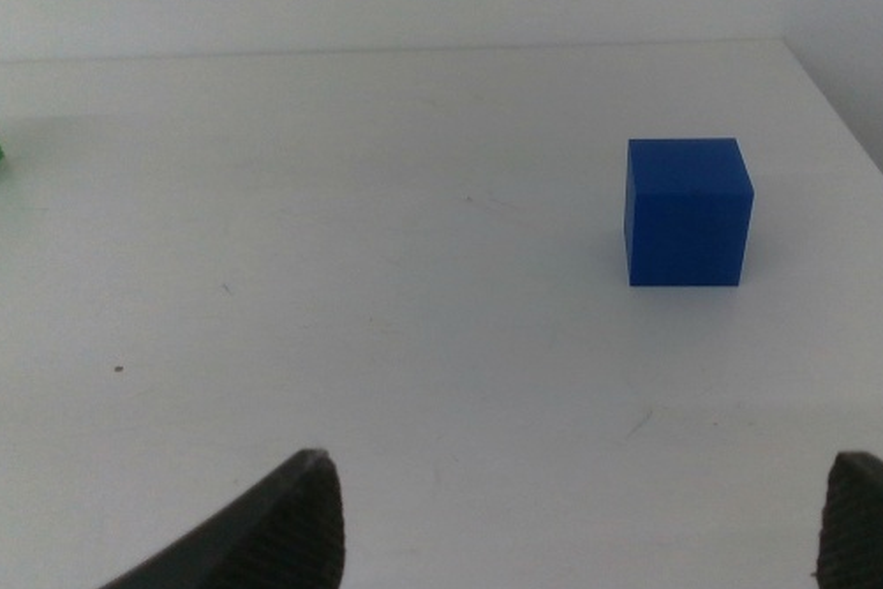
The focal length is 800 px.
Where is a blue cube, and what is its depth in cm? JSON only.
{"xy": [688, 212], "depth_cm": 34.6}
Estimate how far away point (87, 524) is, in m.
0.27
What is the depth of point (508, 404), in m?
0.32
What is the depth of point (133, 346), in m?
0.34
